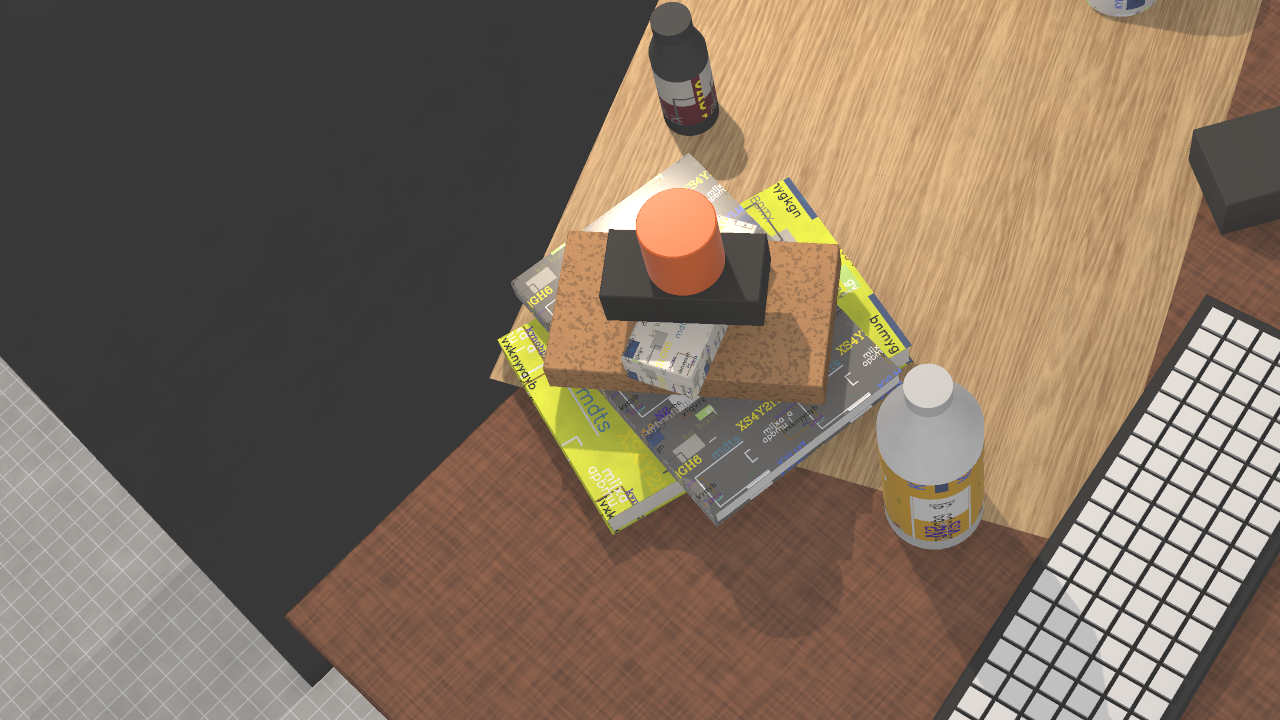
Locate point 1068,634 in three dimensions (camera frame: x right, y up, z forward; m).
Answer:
(0.279, -0.178, 1.306)

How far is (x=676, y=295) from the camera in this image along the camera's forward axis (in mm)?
1317

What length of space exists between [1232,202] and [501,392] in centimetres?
93.0

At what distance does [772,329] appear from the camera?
137.1 cm

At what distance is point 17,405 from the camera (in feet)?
7.997

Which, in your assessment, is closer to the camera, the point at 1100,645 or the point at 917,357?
the point at 1100,645

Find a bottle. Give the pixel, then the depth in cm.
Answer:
[682,71], 146.9 cm

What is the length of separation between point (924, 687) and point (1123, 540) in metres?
0.164

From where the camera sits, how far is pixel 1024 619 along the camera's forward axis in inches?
51.78

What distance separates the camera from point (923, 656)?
1328 mm

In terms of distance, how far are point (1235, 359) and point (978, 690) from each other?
295mm

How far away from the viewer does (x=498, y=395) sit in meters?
2.128

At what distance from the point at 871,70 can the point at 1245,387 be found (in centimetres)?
38.2

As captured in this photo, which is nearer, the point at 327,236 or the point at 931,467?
the point at 931,467

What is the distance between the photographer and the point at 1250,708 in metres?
1.281

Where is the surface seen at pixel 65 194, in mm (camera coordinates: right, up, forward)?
(-416, 120, 1455)

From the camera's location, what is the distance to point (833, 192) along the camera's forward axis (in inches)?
59.09
